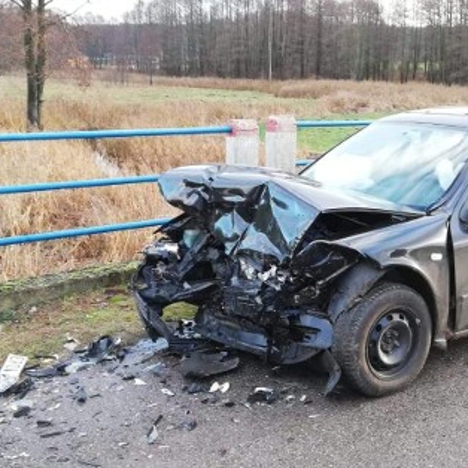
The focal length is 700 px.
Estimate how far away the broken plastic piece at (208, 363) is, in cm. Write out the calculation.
Edge pixels: (177, 366), (239, 364)
Physical size ≈ 40.5 cm
Size in the image = √((239 - 177)² + (366 - 364)²) = 62 px
Distance = focal length × physical size / size in the image = 700 × 40.5 / 62 = 457.3 cm
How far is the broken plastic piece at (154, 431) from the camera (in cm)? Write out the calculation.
Edge pixels: (159, 414), (149, 443)
Physical size ≈ 16.7 cm
Size in the image = √((159 - 149)² + (443 - 414)²) = 31 px
Distance = focal length × physical size / size in the image = 700 × 16.7 / 31 = 377.1 cm
